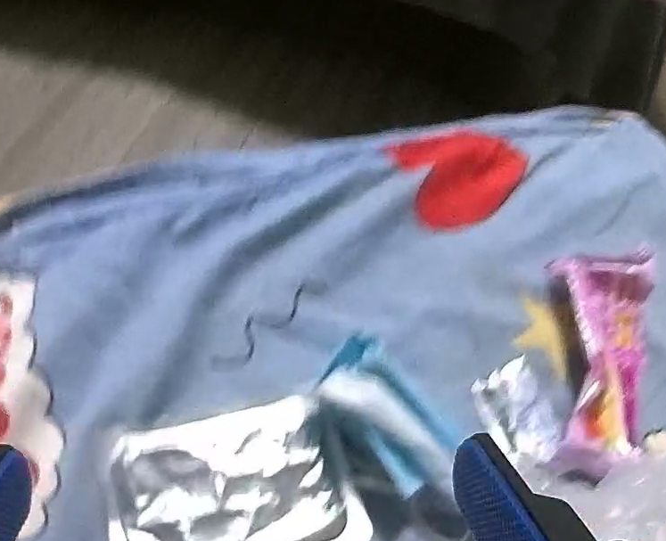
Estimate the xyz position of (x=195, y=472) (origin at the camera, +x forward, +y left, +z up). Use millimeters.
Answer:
(191, 50, -76)

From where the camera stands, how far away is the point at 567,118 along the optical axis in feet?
1.160

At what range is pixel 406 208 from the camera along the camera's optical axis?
0.918 ft

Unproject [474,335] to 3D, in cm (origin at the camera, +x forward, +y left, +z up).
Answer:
(25.6, -6.8, -3.0)

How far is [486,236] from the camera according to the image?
28.9 cm

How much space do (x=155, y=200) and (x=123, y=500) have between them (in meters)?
0.143

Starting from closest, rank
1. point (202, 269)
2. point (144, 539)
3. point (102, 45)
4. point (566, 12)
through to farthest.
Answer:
point (144, 539) → point (202, 269) → point (566, 12) → point (102, 45)

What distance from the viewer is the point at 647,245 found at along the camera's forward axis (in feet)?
1.022

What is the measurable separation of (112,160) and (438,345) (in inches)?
18.79

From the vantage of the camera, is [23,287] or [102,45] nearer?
[23,287]

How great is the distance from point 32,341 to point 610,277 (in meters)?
0.276

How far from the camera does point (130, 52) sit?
0.700 m

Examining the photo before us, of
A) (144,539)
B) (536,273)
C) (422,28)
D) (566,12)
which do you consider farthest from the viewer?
(422,28)

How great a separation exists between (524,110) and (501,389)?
0.619 meters

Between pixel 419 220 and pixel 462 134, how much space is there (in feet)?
0.229

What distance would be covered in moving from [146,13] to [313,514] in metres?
0.797

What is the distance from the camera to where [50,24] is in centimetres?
72.5

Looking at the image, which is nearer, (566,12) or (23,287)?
(23,287)

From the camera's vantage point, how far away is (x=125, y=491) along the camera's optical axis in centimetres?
18.2

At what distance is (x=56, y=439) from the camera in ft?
0.609

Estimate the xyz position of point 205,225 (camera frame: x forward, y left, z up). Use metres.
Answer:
(0.254, 0.060, 0.021)

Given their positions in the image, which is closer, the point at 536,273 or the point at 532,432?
the point at 532,432

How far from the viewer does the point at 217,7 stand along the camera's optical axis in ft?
2.554
